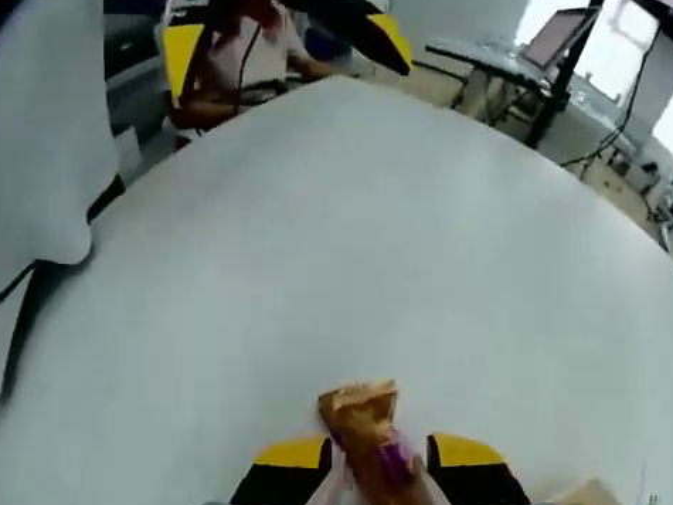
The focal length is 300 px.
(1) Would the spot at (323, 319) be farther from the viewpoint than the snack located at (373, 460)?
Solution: Yes
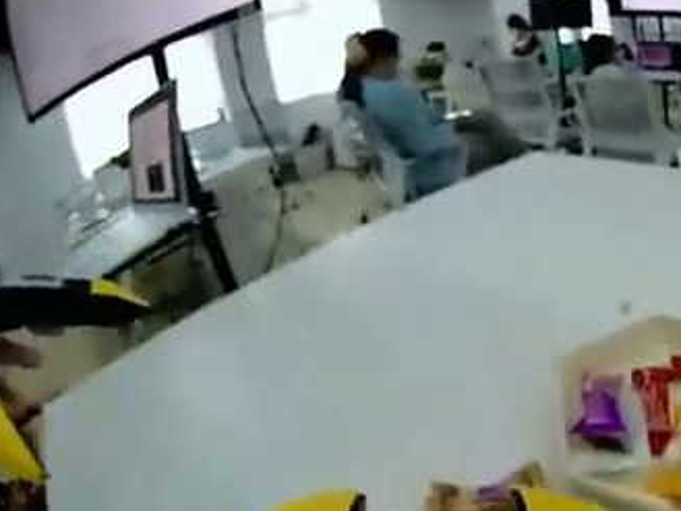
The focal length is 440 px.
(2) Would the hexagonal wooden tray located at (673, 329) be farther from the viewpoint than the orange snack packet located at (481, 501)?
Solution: Yes
